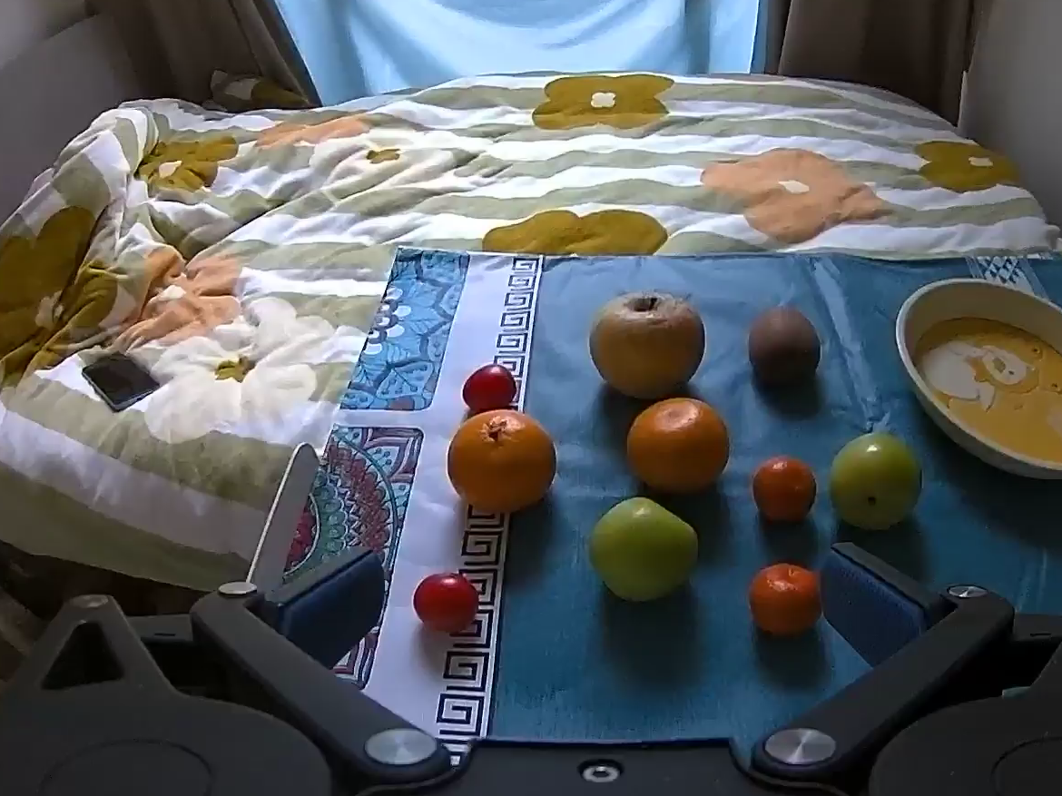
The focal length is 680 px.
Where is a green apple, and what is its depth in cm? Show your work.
Pixel: (640, 545)
Edge pixels: (597, 523), (684, 581)
Apparent span = √((684 - 597)² + (581 - 523)²) = 105 px
Real span ≈ 5.1 cm
Distance = focal length · real span / apparent span = 680 · 5.1 / 105 = 33.0 cm
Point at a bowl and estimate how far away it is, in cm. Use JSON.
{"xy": [968, 296], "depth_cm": 47.7}
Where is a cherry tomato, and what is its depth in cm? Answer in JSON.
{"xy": [443, 603], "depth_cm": 31.5}
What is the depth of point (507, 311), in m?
0.509
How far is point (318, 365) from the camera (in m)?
0.750
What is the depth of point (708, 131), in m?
1.146
